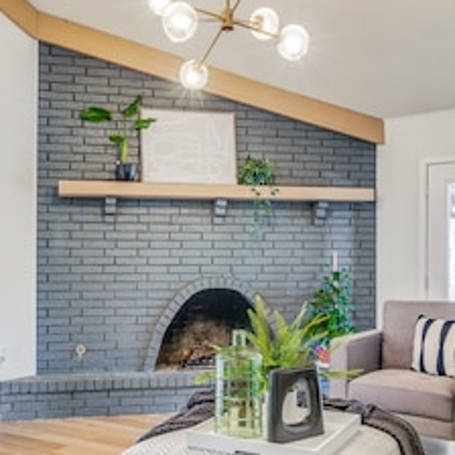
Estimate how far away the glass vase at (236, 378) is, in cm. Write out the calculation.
Opposite edges: (240, 330), (238, 437)
Real span ≈ 37.1 cm
Span in pixels = √((240 − 238)² + (437 − 330)²) = 107 px
Focal length ≈ 590 px
Distance = focal length × real span / span in pixels = 590 × 37.1 / 107 = 204.6 cm
